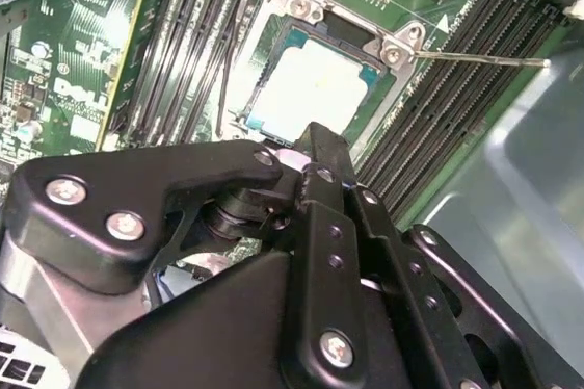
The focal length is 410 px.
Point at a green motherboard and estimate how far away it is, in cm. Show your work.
Location: (167, 32)
Endpoints: (2, 72), (534, 72)
Apparent span = 534 - 2 = 532 px
Real span ~ 25.6 cm
Depth = focal length * real span / apparent span = 410 * 25.6 / 532 = 19.7 cm
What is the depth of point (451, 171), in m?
0.225
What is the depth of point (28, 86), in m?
0.199
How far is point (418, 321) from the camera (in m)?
0.078
